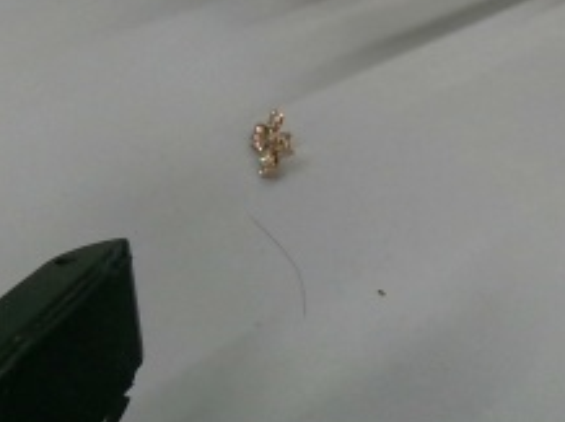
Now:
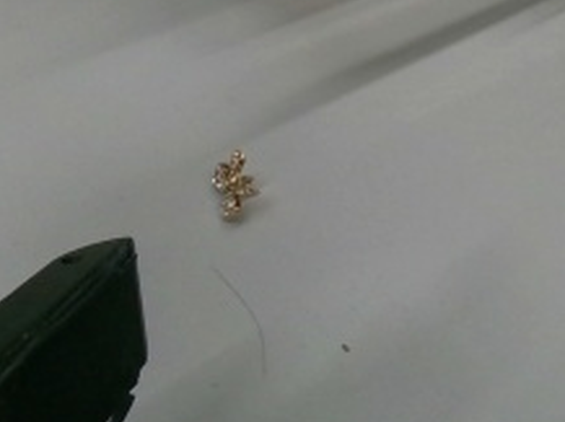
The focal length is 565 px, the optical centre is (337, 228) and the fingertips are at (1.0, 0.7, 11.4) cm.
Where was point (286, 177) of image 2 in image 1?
[319, 139]
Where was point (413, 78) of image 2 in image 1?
[438, 53]
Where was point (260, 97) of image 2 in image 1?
[293, 66]
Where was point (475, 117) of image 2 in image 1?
[497, 90]
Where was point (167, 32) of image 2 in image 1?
[200, 8]
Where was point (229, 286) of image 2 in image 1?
[268, 236]
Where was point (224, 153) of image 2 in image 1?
[261, 114]
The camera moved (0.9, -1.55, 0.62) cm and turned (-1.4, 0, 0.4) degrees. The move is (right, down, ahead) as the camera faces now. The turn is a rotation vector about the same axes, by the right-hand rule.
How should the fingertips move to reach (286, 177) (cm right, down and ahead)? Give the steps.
Match in image 1: (319, 139)
Lens distortion: small
Without the rotation = (319, 139) rotated by (1.4, 0, -0.4) degrees = (318, 125)
Disparity in y = 125 - 177 = -52 px
Pixels from centre = 125 - 228 = -103 px
Depth = (focal length * move down - pixels from centre * move ahead) / disparity = (565 * (-1.55) - (-103) * 0.62) / (-52) = (-875.75 - (-63.86)) / (-52) = -811.89 / (-52) = 15.6 cm
Right of the camera = (x - centre x) * depth / focal length = (286 - 337) * 15.6 / 565 = -1.4 cm
Down from the camera = (y - centre y) * depth / focal length = (177 - 228) * 15.6 / 565 = -1.4 cm
Offset = (right, down, depth) - fingertips = (-1.4, -1.4, 15.6) - (1.0, 0.7, 11.4) = (-2.4, -2.1, 4.2) cm
Between the fingers? no
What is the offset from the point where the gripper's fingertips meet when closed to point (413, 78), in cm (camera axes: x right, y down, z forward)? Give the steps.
Match in image 1: (438, 53)
Lens distortion: small
Without the rotation = (438, 53) rotated by (1.4, 0, -0.4) degrees = (438, 37)
Disparity in y = 37 - 78 = -41 px
Pixels from centre = 37 - 228 = -191 px
Depth = (focal length * move down - pixels from centre * move ahead) / disparity = (565 * (-1.55) - (-191) * 0.62) / (-41) = (-875.75 - (-118.42)) / (-41) = -757.33 / (-41) = 18.5 cm
Right of the camera = (x - centre x) * depth / focal length = (413 - 337) * 18.5 / 565 = 2.5 cm
Down from the camera = (y - centre y) * depth / focal length = (78 - 228) * 18.5 / 565 = -4.9 cm
Offset = (right, down, depth) - fingertips = (2.5, -4.9, 18.5) - (1.0, 0.7, 11.4) = (1.5, -5.6, 7.1) cm
Between the fingers? no
